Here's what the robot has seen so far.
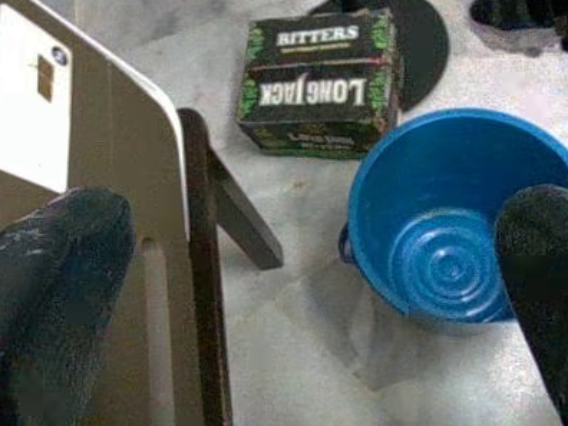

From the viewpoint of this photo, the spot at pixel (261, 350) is 87.6 cm away.
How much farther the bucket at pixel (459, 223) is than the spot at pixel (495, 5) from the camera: 56.6 cm.
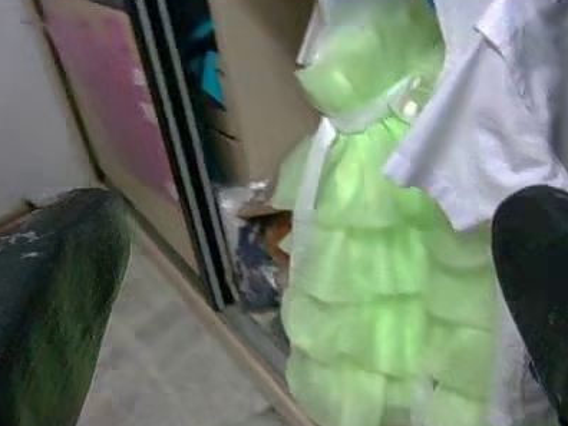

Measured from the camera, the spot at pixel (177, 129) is 95.1 cm away.
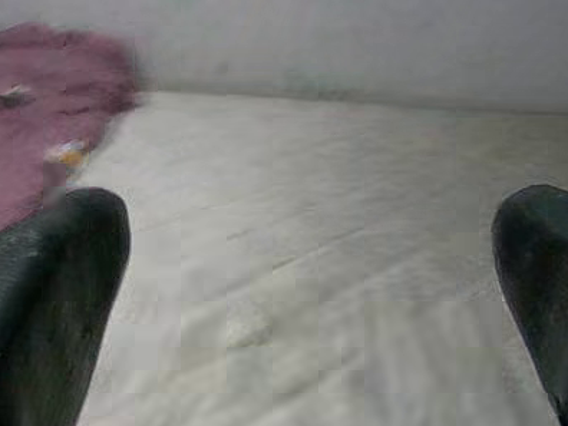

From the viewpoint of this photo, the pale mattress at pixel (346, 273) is 81.6 cm away.
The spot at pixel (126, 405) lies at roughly 59.3 cm from the camera.
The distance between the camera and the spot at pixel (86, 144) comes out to 110.2 cm.
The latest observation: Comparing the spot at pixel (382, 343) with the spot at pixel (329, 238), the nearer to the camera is the spot at pixel (382, 343).
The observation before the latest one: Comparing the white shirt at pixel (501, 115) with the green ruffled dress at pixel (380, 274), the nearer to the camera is the white shirt.
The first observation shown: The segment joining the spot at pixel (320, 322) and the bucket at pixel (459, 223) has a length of 25.2 cm.
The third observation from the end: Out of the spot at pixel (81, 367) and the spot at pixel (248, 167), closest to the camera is the spot at pixel (81, 367).
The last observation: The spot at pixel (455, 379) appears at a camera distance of 65.7 cm.
